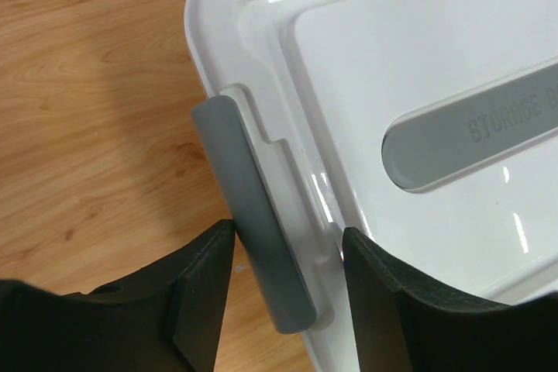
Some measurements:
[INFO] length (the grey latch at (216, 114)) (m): 0.104
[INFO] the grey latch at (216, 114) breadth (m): 0.018
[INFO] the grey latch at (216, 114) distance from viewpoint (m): 0.136
